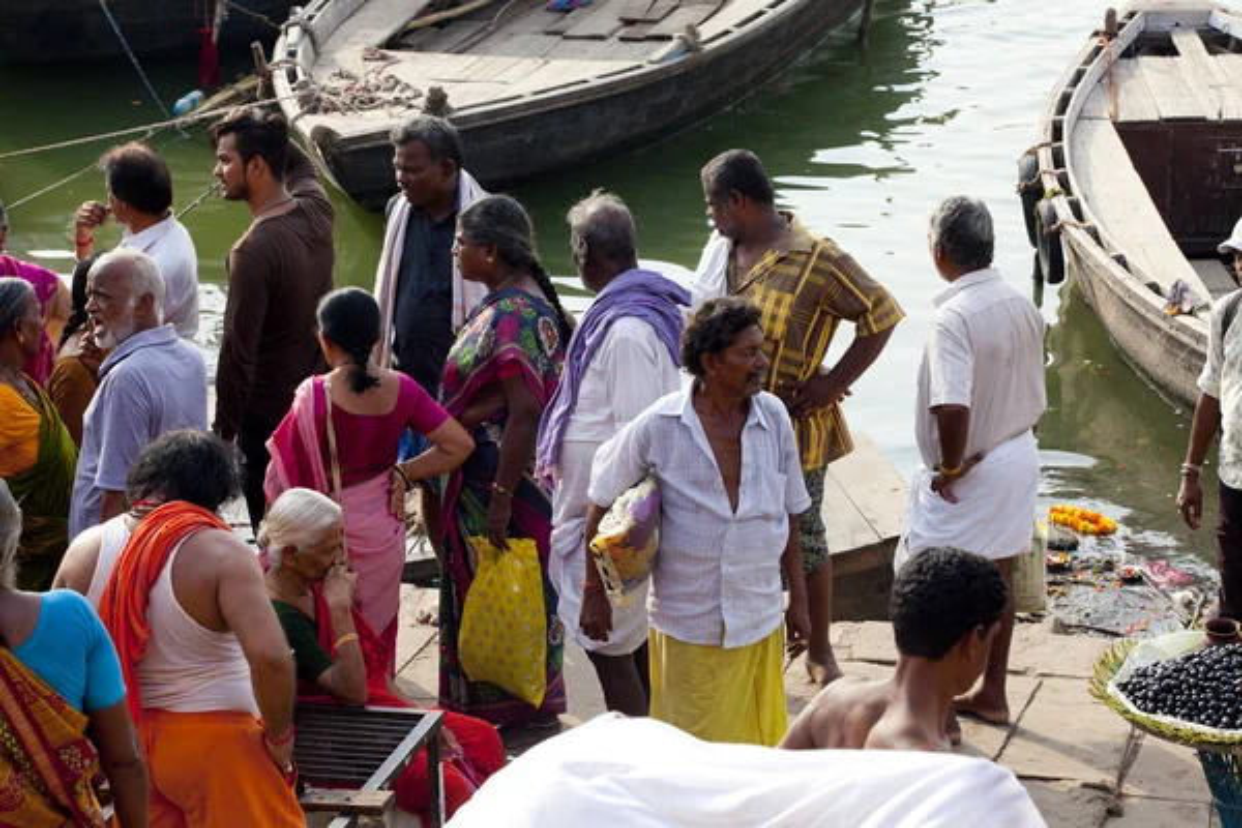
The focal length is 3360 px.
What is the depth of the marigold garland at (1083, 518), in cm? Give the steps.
Opposite edges: (1048, 514), (1118, 528)
Real size ≈ 35.4 cm
Apparent size = √((1118 - 1048)² + (528 - 514)²) = 71 px
Depth = focal length · real size / apparent size = 3360 · 35.4 / 71 = 1675.3 cm
